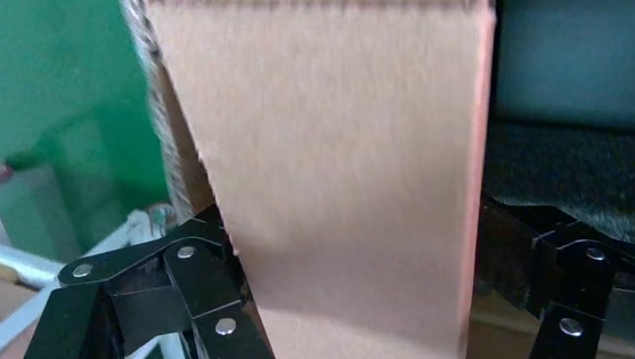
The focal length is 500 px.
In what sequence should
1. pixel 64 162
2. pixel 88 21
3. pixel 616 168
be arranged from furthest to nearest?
pixel 64 162, pixel 88 21, pixel 616 168

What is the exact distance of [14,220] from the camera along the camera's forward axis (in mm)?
2218

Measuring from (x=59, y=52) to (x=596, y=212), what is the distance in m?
1.647

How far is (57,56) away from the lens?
1.548 metres

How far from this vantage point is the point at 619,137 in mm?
286

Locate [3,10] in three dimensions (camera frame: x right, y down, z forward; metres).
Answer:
(-0.955, -0.516, 1.526)

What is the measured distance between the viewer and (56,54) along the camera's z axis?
1.547m

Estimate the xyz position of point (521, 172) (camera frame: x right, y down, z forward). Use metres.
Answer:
(0.115, -0.004, 0.274)

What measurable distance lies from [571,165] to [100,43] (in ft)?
4.798

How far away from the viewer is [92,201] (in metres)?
1.919

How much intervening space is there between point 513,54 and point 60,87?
1.643 m

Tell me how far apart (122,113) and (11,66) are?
1.433 feet

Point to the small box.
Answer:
(331,157)

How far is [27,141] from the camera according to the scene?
1861mm

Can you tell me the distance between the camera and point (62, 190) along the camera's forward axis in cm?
196.0

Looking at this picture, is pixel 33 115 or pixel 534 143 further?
pixel 33 115

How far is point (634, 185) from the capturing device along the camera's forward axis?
24.9 cm

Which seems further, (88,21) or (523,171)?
(88,21)
